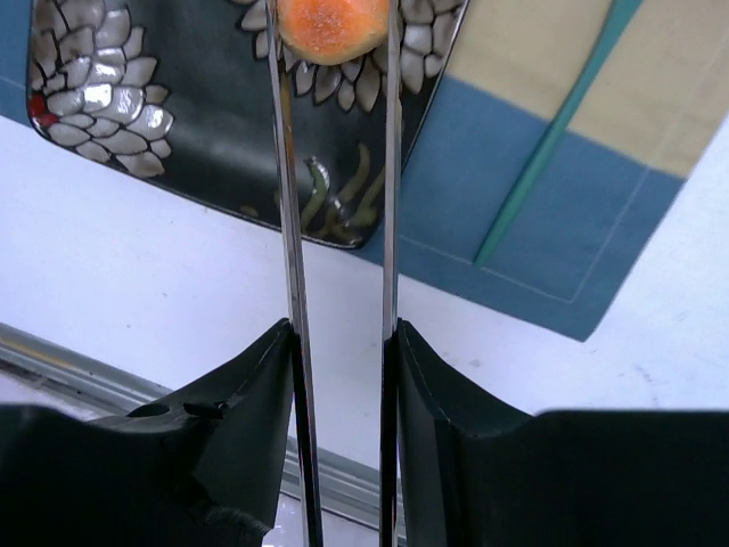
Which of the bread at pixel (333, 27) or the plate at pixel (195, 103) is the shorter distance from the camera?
the bread
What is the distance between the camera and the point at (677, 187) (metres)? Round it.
about 0.23 metres
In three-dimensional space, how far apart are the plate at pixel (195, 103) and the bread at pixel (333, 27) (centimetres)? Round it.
about 10 centimetres
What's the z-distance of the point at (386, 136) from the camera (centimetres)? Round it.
about 23 centimetres
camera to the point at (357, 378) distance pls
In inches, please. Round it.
about 12 inches
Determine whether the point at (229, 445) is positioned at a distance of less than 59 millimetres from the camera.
no
